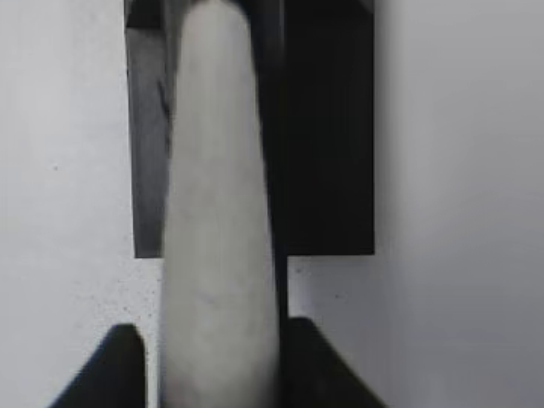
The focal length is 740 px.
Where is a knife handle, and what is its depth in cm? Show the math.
Pixel: (218, 269)
Edge pixels: (160, 306), (277, 306)
Size in the image = 277 − 160 = 117 px
Physical size ≈ 1.6 cm
Depth = focal length × physical size / size in the image = 740 × 1.6 / 117 = 10.1 cm
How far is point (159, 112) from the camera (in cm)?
23.7
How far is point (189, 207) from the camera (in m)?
0.102
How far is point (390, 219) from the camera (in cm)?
23.9
